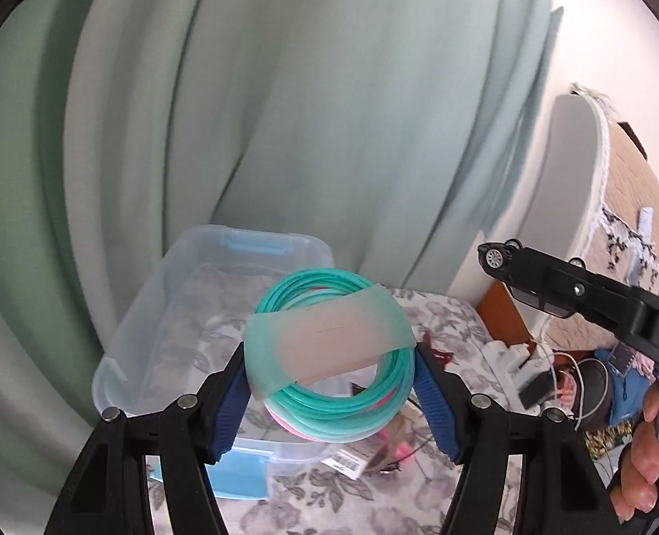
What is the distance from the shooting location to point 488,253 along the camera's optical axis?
130 millimetres

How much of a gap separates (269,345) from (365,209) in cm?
40.6

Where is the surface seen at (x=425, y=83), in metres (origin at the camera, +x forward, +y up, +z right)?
(0.333, 0.278, 0.144)

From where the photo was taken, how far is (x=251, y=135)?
1.228 feet

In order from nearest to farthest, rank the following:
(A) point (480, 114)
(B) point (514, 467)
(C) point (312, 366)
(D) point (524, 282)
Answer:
1. (C) point (312, 366)
2. (D) point (524, 282)
3. (B) point (514, 467)
4. (A) point (480, 114)

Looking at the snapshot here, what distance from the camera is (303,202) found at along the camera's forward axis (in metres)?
0.448

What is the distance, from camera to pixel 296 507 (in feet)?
0.727

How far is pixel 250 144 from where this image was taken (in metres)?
0.375

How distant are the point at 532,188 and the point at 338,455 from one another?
0.597m

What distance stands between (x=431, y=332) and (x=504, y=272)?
0.427 meters

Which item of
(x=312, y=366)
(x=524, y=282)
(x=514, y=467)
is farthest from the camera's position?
(x=514, y=467)

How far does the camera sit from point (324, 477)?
0.852ft

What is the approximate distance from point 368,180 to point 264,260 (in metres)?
0.208

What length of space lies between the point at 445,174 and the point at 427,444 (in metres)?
0.416

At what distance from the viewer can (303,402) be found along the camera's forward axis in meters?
0.084

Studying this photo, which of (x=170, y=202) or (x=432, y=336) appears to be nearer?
(x=170, y=202)

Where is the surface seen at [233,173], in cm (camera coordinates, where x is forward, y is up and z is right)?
(41.9, 15.6, -15.7)

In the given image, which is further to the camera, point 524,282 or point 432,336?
point 432,336

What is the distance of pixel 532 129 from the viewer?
33.7cm

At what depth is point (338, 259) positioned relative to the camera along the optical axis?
0.547 metres

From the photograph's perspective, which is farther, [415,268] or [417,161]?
[415,268]

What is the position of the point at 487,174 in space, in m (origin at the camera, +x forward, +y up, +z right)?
(0.416, 0.167, 0.279)

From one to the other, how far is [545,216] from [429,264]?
0.894 ft
